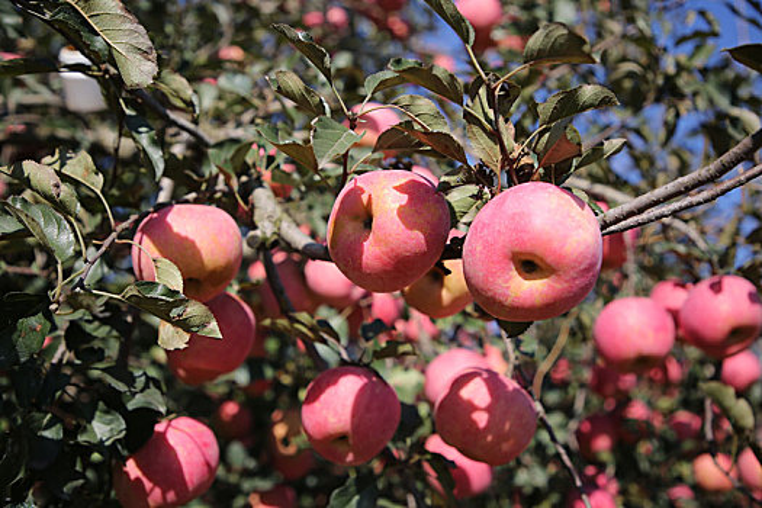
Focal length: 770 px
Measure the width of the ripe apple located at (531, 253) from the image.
That'd be about 8.5 centimeters.
